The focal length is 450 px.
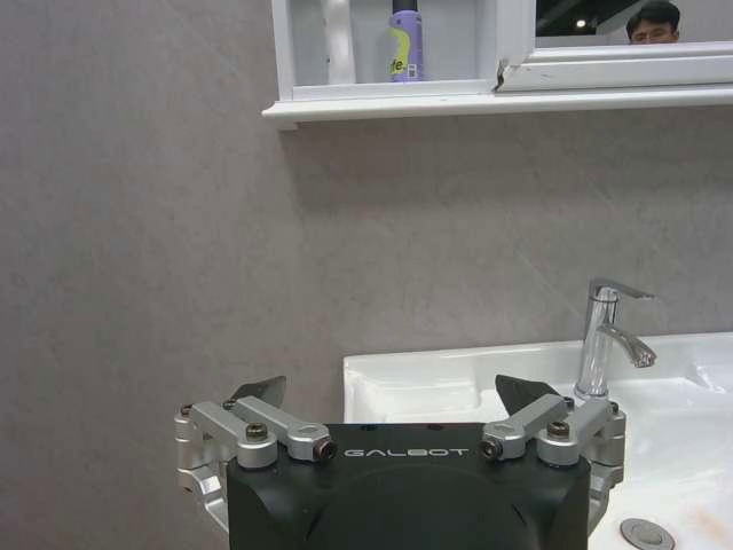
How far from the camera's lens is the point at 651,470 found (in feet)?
2.141

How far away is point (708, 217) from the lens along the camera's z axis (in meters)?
0.723

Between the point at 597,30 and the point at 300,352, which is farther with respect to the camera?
the point at 300,352

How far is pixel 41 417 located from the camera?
74.6 centimetres

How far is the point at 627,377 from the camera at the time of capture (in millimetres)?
746

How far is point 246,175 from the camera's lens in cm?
67.4

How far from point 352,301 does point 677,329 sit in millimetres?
559

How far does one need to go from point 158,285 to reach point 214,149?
9.08 inches

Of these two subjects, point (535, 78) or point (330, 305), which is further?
point (330, 305)

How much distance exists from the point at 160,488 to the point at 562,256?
0.794 metres

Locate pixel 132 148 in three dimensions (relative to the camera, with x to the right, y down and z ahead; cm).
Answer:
(-34.8, -19.5, 65.9)

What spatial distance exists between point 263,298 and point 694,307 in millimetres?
721

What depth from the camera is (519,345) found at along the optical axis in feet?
2.457

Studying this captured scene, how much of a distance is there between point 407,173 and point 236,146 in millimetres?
257

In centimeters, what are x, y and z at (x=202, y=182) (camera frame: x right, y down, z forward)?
(-25.0, -14.7, 67.3)

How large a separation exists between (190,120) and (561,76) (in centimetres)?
51.0

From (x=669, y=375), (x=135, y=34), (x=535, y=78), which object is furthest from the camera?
(x=669, y=375)

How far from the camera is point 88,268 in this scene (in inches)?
27.33

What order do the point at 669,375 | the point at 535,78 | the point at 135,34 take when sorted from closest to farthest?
the point at 535,78, the point at 135,34, the point at 669,375

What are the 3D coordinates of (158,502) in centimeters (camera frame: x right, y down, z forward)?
(-37.3, 39.4, 79.2)

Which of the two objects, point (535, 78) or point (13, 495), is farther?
point (13, 495)

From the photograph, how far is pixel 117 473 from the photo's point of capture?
77.5 centimetres

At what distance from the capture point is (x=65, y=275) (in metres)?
0.695
